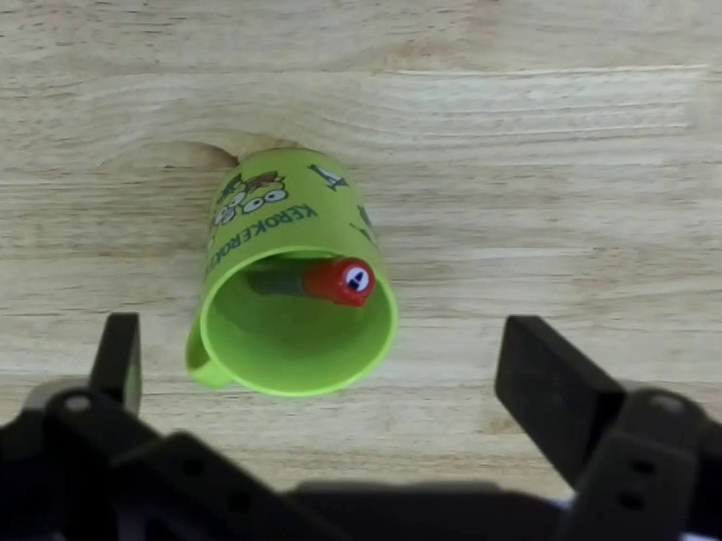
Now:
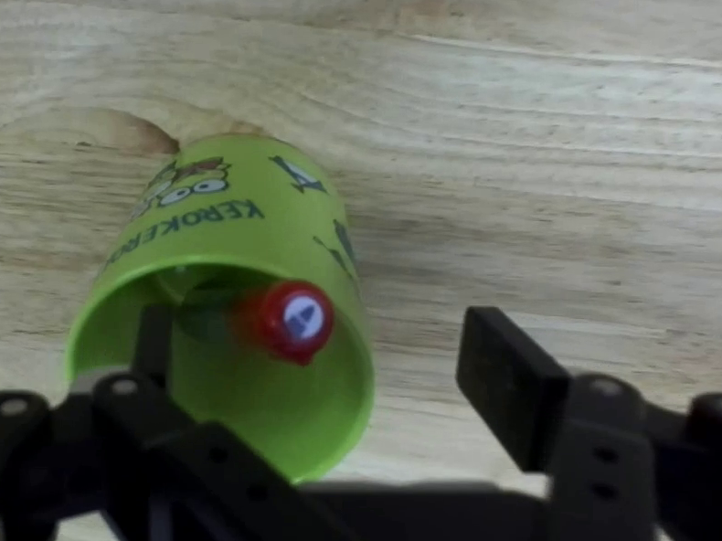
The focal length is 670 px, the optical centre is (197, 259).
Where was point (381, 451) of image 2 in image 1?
[398, 358]
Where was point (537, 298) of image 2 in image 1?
[501, 236]
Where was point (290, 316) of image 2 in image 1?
[349, 280]
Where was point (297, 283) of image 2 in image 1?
[350, 259]
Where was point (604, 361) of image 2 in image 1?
[551, 275]
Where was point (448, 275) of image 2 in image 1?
[436, 228]
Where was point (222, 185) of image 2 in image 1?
[284, 194]
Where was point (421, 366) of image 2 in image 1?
[423, 294]
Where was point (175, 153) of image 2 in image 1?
[235, 166]
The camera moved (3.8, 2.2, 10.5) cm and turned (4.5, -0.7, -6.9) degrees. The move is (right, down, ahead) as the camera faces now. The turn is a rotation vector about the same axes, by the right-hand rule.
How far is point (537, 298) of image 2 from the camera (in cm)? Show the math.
In image 1: (501, 236)
Lens distortion: small
With the camera's turn undone = (501, 236) rotated by (-4.5, 0.7, 6.9) degrees = (509, 326)
Disparity in x = 509 − 537 = -28 px
Pixels from centre = 509 − 197 = 312 px
Depth = (focal length × move right − pixels from centre × move ahead) ÷ disparity = (670 × 3.8 − 312 × 10.5) ÷ (-28) = (2546 − 3276) ÷ (-28) = -730 ÷ (-28) = 26.1 cm
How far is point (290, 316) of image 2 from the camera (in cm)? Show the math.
In image 1: (349, 280)
Lens distortion: small
With the camera's turn undone = (349, 280) rotated by (-4.5, 0.7, 6.9) degrees = (352, 352)
Disparity in x = 352 − 290 = 62 px
Pixels from centre = 352 − 197 = 155 px
Depth = (focal length × move right − pixels from centre × move ahead) ÷ disparity = (670 × 3.8 − 155 × 10.5) ÷ 62 = (2546 − 1627.5) ÷ 62 = 918.5 ÷ 62 = 14.8 cm
